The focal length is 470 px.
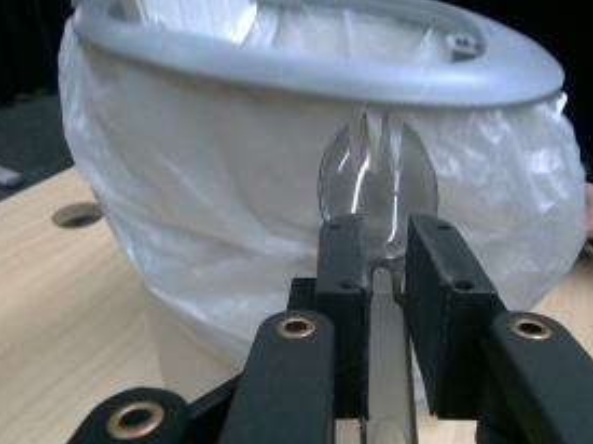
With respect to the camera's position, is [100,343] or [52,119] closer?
[100,343]

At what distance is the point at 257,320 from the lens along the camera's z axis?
8.09 inches

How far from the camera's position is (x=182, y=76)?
0.534 feet

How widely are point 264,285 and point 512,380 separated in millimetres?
146

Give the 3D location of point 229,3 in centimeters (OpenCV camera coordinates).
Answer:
(-3.7, -12.2, 26.5)

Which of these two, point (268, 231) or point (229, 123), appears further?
point (268, 231)

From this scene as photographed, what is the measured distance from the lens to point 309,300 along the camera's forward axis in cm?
8.9

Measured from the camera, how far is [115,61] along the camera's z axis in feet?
0.566

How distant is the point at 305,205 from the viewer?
179 mm

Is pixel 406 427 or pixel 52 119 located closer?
pixel 406 427

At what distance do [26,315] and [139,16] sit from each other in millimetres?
305

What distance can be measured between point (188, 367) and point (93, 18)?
0.592 ft

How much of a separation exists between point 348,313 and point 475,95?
0.110 meters

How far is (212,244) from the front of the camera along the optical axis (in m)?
0.196

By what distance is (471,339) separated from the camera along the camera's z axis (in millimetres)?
74

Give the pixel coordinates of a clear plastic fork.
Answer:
(378,175)

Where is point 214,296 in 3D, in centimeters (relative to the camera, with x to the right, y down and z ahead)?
(-3.4, 3.2, 20.5)

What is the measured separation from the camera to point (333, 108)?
155mm
